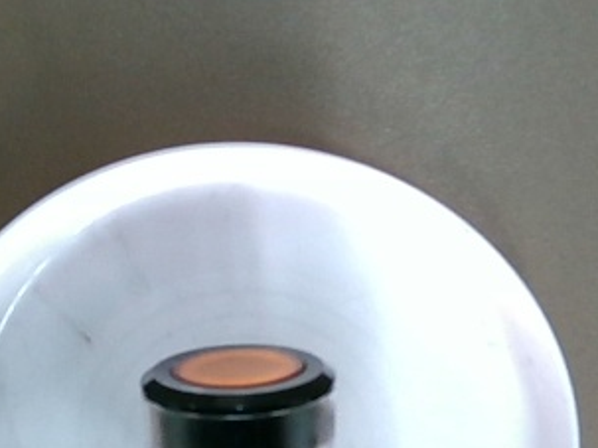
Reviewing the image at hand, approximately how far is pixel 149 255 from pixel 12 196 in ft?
0.132

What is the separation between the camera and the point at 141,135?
0.677 feet

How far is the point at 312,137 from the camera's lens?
8.16 inches

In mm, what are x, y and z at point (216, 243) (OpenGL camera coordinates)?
(-22, -6, -206)

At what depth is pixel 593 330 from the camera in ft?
0.713

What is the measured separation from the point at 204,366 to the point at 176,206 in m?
0.066

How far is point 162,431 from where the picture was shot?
0.130 m

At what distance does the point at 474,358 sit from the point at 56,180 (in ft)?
0.408

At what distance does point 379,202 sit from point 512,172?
0.129ft

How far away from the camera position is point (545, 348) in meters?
0.201

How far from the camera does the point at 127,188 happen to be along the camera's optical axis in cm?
19.6

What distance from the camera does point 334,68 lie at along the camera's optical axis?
0.670ft

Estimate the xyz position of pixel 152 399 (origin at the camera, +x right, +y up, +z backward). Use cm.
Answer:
(-2.6, -3.1, -13.1)

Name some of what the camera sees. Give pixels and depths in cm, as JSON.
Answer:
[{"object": "orange switch", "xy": [239, 415], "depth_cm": 12.4}, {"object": "white plate", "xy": [458, 352], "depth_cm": 21.1}]

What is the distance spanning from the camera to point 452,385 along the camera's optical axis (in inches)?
8.40
